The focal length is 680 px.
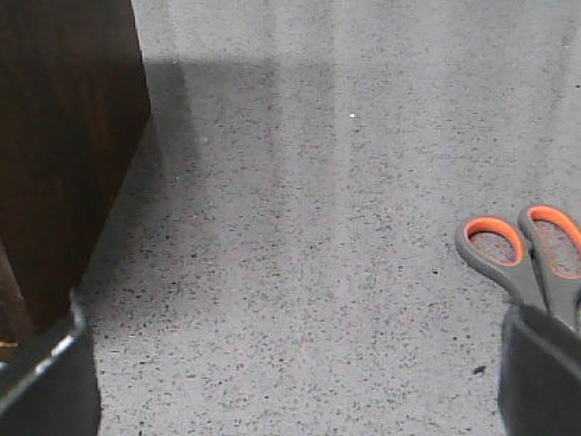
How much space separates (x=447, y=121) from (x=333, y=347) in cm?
23.8

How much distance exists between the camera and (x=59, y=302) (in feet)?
1.246

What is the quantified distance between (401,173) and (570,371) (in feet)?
1.294

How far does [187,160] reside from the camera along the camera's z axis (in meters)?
0.500

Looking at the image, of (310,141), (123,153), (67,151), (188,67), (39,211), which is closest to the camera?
(39,211)

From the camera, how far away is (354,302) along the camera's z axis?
1.275 feet

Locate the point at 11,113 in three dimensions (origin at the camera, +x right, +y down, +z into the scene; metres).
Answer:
(-0.128, -0.048, 0.314)

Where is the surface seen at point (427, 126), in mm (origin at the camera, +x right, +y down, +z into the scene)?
(106, -71, 523)

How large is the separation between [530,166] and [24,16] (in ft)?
1.114

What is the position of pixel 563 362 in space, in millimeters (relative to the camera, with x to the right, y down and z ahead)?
(37, 19, 93)

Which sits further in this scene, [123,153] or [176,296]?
[123,153]

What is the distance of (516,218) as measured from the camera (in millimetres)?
439

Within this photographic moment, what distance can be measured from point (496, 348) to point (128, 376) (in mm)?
191

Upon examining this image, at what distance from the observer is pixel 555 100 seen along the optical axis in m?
0.544

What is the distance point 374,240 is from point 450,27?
32.0cm

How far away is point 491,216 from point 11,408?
1.241 ft

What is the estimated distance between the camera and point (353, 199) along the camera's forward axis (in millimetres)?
459

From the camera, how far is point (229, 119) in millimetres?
544

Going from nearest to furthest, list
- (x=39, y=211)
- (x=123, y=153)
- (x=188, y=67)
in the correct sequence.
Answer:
(x=39, y=211) < (x=123, y=153) < (x=188, y=67)

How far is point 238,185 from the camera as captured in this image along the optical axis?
1.561 ft

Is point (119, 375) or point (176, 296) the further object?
point (176, 296)

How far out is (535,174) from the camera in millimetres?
472

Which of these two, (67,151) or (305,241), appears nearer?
(67,151)
